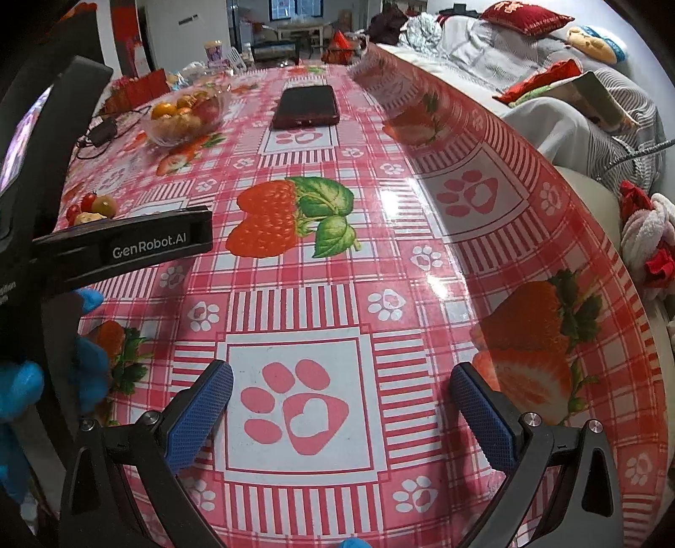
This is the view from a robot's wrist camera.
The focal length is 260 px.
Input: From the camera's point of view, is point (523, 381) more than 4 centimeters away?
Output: Yes
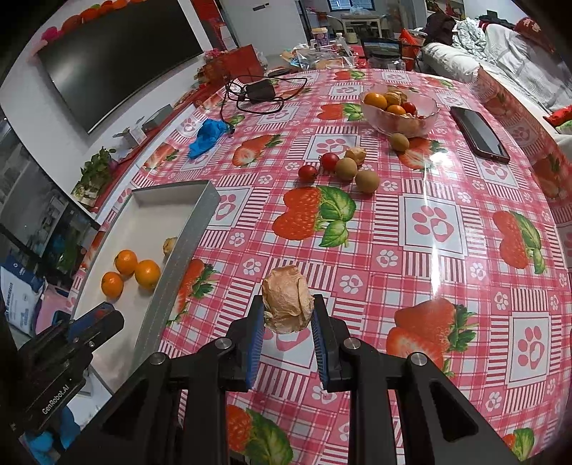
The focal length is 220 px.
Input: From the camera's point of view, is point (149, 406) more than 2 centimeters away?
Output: Yes
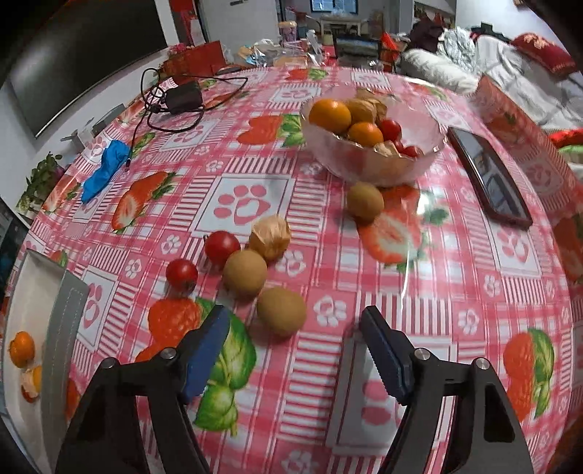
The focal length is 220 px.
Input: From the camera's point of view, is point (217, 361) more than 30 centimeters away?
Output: No
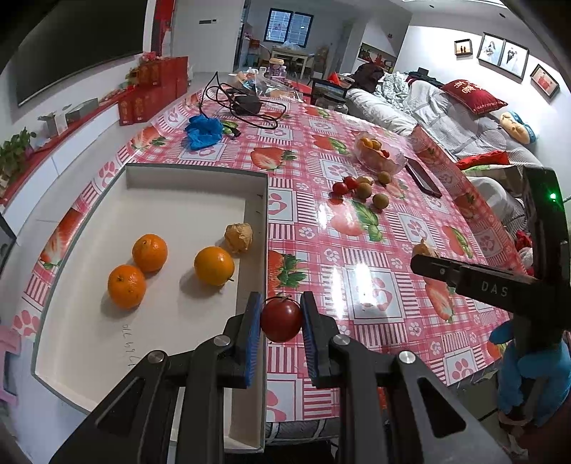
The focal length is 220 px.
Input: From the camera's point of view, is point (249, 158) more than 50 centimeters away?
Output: No
